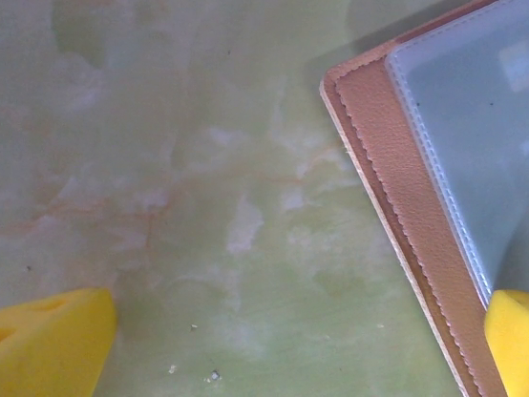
the brown leatherette card holder @ 357,91 vert. offset from the gripper's centerline, wrist cam	Up: 1.7 in
forward gripper travel left to the brown leatherette card holder @ 357,91	1.0 in
lateral gap from the gripper to the brown leatherette card holder @ 357,91	Right: 0.6 in
